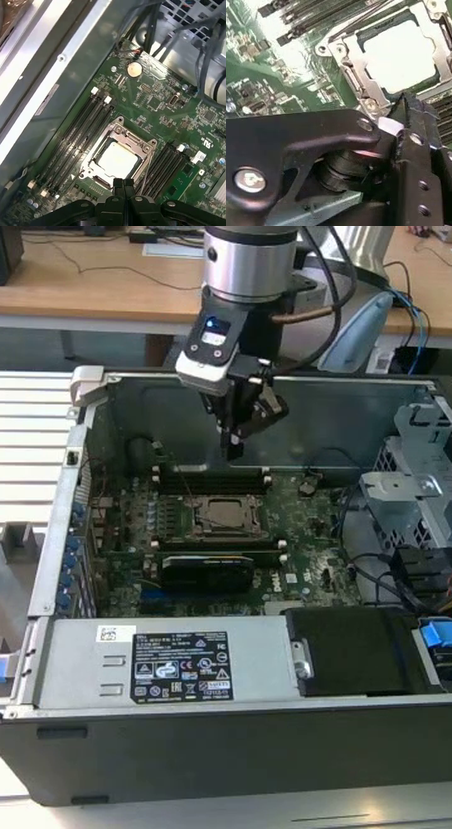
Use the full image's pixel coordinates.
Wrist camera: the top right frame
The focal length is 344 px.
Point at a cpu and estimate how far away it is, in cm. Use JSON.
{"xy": [399, 54], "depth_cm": 23.5}
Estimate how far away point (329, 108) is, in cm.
26.4
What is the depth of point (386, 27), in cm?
22.9
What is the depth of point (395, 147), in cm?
11.7
